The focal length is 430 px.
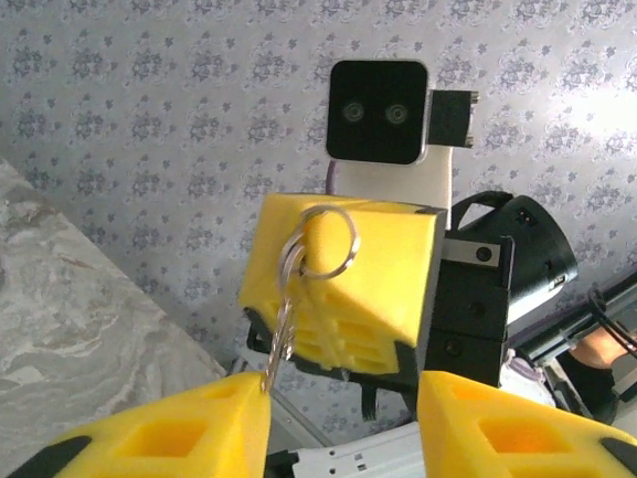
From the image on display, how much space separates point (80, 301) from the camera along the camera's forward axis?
560 millimetres

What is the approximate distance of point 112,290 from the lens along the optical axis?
24.25 inches

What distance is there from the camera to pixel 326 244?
0.310 feet

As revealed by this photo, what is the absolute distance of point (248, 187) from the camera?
66.8 centimetres

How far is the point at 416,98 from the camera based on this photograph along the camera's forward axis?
6.72 inches

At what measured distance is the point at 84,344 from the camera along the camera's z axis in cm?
52.5

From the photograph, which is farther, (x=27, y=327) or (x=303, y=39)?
(x=303, y=39)

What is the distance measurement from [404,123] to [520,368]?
33.1cm

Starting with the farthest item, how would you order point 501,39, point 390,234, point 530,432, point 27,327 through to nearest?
point 501,39
point 27,327
point 390,234
point 530,432

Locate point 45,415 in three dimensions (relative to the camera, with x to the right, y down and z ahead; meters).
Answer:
(-0.268, 0.174, 0.437)

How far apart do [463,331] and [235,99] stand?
0.55 metres

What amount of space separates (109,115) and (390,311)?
2.191 feet

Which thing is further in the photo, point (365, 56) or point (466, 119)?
point (365, 56)

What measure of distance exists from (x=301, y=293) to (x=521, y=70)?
2.020ft

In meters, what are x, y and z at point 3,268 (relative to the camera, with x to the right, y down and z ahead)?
(-0.358, 0.034, 0.505)

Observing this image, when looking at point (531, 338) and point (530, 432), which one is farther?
point (531, 338)

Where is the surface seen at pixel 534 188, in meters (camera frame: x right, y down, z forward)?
(0.326, -0.077, 0.635)

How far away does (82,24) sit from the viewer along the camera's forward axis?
611 millimetres

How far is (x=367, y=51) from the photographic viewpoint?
1.948ft

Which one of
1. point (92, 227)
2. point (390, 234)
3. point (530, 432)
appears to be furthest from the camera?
point (92, 227)

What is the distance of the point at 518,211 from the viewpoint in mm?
233

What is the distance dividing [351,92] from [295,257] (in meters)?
0.11

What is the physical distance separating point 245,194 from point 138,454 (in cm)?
61.9
